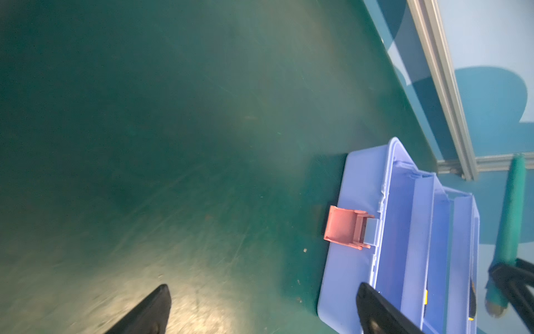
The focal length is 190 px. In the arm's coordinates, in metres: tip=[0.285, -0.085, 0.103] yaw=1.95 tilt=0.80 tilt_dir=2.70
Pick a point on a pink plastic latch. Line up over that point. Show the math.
Pink plastic latch: pixel (347, 221)
Where the gripper would land: (200, 245)
Gap right in the picture ≈ 0.191 m
Gap up in the picture ≈ 0.004 m
Picture right, in the arm's axes = (cos(yaw), sin(yaw)) = (cos(1.95), sin(1.95)) = (-0.370, 0.929)
Picture up, in the arm's axes = (-sin(yaw), cos(yaw)) = (-0.929, -0.370)
Move = gap right · picture right + gap up · picture up = 0.191 · (-0.370, 0.929) + 0.004 · (-0.929, -0.370) = (-0.074, 0.176) m
Goal = tip + move = (0.285, -0.085) + (-0.074, 0.176) = (0.211, 0.091) m
Distance to move = √((-0.074)² + 0.176²) = 0.191 m
Lined up already (within 0.02 m)? 0.191 ≥ 0.02, so no
